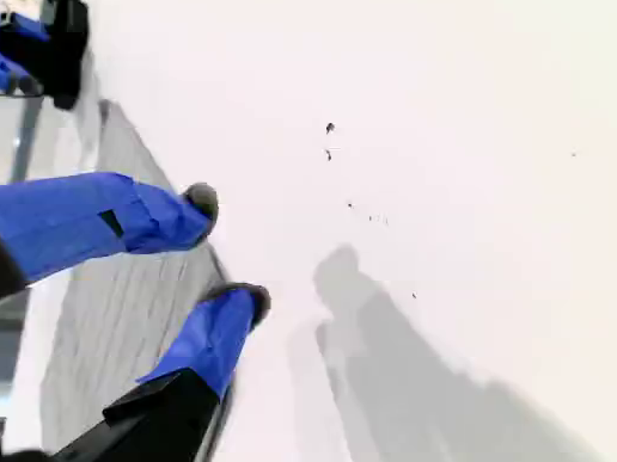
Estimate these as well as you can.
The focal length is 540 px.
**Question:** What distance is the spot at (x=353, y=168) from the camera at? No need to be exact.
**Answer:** 16 cm

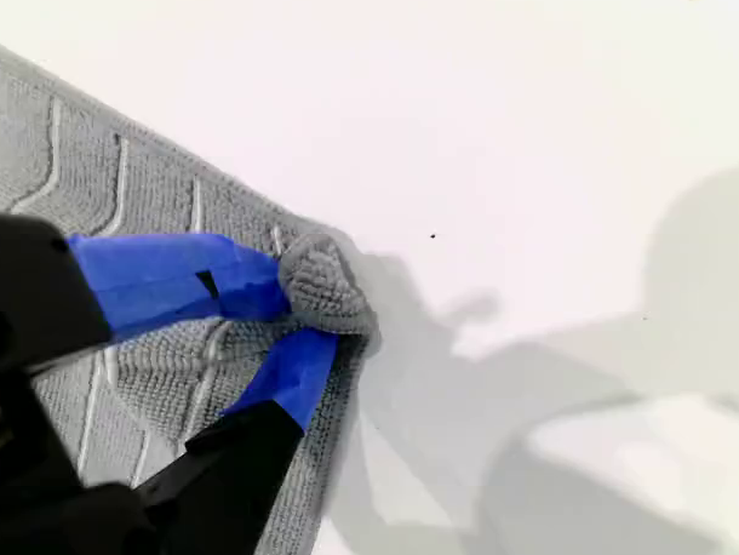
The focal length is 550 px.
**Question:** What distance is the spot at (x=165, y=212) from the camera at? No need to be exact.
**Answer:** 16 cm

